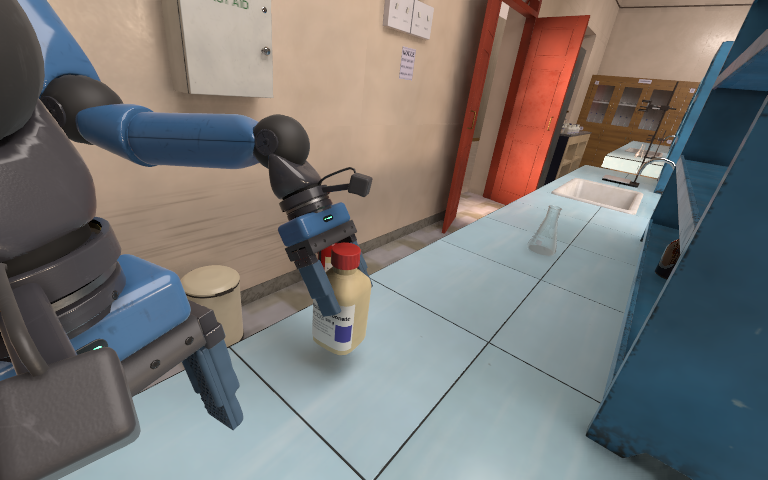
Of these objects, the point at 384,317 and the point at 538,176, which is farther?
the point at 538,176

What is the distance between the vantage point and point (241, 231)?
5.919 feet

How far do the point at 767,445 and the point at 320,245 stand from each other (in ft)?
1.704

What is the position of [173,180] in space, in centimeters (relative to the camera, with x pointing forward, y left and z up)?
(145.9, 91.1, 25.7)

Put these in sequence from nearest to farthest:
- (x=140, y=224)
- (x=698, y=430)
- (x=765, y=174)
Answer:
1. (x=765, y=174)
2. (x=698, y=430)
3. (x=140, y=224)

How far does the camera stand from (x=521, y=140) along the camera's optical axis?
4.095 metres

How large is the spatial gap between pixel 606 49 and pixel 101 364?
29.961ft

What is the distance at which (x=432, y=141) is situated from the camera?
117.36 inches

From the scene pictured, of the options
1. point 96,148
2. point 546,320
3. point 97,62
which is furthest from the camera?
point 96,148

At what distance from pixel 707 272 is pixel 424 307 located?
1.455 feet

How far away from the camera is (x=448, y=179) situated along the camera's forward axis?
3.476 m

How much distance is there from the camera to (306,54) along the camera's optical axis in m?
1.741

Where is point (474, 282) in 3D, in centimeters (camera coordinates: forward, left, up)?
(80.8, -21.7, -10.2)

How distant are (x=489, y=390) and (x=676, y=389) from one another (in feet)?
0.738

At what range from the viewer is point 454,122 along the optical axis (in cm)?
316.6

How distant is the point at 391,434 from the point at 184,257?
60.36 inches

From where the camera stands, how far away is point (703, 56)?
6081 mm

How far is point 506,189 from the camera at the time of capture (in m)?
4.371

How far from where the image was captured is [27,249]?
11.3 cm

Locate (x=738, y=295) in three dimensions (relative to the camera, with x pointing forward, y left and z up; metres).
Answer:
(0.327, -0.344, -0.054)

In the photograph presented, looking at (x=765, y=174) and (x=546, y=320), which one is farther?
(x=546, y=320)

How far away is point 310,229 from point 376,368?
254mm

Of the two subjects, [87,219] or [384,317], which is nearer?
[87,219]
